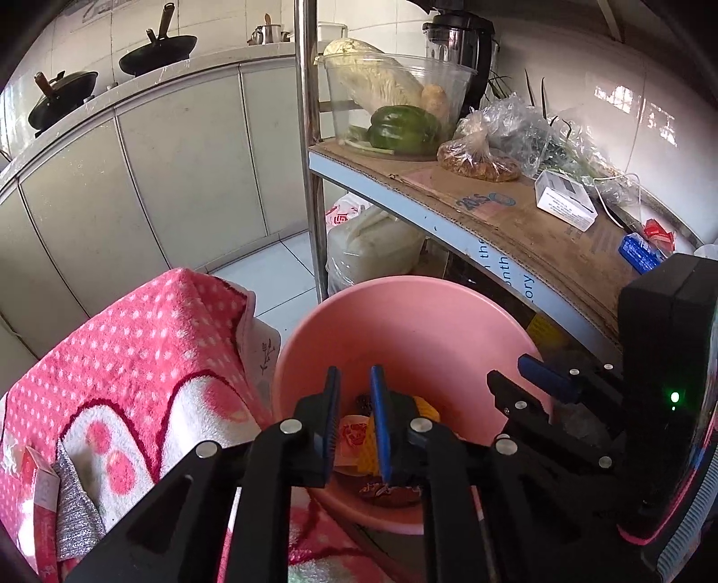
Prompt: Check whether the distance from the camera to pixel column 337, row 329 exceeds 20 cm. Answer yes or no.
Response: Yes.

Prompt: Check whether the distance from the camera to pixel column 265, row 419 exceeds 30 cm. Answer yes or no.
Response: No.

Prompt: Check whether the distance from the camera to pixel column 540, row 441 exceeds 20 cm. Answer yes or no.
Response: No.

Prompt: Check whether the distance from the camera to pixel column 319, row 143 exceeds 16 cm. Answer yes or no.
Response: Yes.

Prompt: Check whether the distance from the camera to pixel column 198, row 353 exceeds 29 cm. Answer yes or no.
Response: No.

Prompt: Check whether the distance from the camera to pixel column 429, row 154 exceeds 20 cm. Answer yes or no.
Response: Yes.

